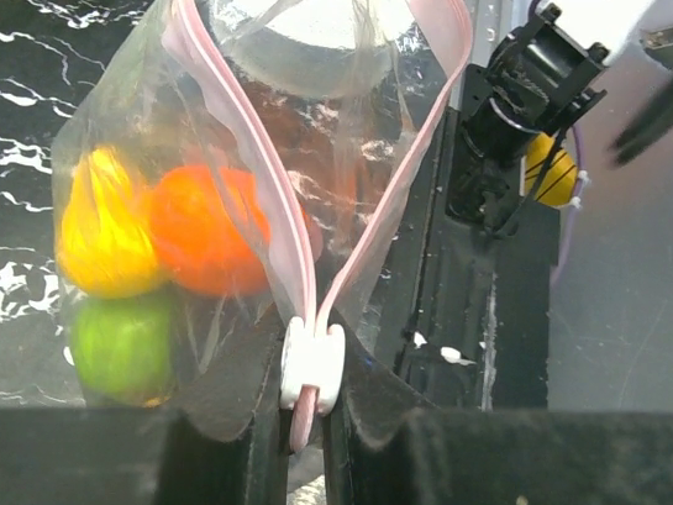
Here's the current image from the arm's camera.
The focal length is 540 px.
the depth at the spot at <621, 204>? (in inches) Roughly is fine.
About 22 in.

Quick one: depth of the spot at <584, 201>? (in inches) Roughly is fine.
About 22 in.

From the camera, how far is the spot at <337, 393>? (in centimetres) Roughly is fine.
About 8 cm.

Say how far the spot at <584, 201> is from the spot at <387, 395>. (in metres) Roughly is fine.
About 0.53 m.

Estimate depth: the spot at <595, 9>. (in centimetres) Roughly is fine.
About 39 cm.

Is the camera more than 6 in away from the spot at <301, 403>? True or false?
False.

